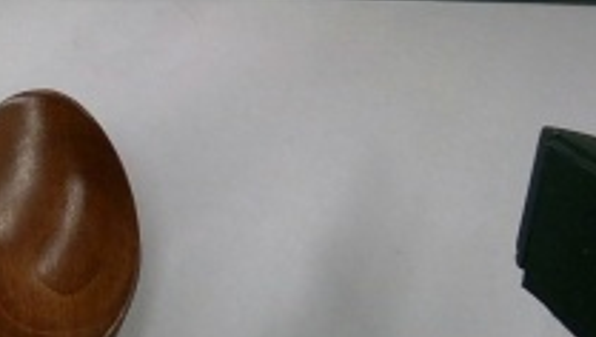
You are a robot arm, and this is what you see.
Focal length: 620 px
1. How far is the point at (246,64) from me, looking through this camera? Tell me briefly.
Approximately 18.9cm.
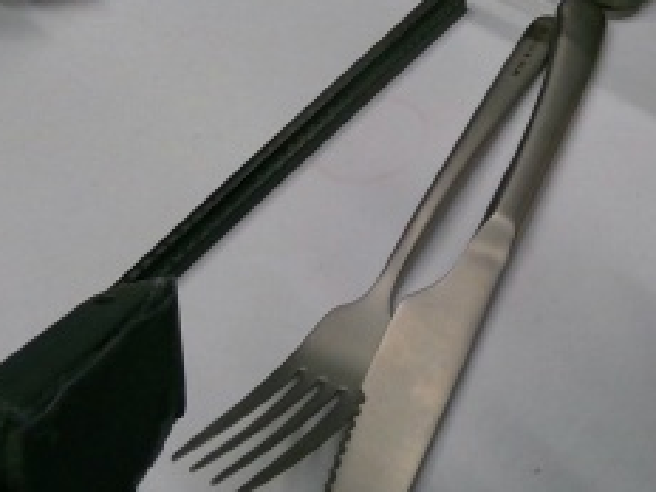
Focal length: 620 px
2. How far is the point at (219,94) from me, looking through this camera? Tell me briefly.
Approximately 22.9cm.
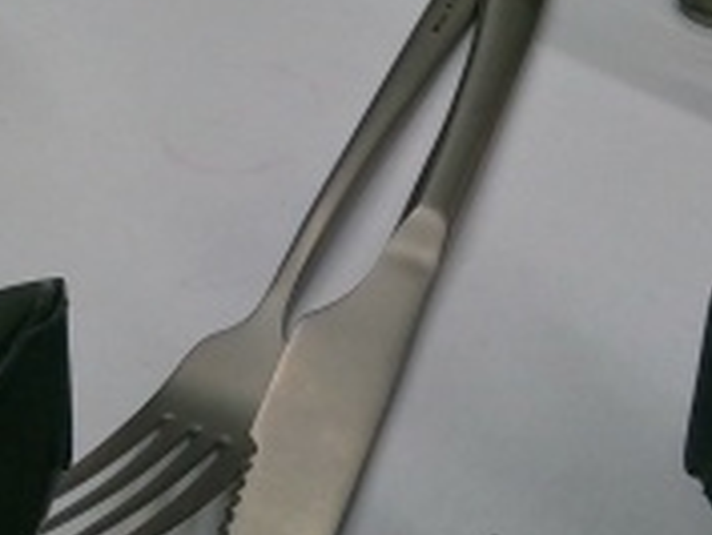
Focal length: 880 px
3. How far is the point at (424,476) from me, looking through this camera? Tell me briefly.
Approximately 14.8cm.
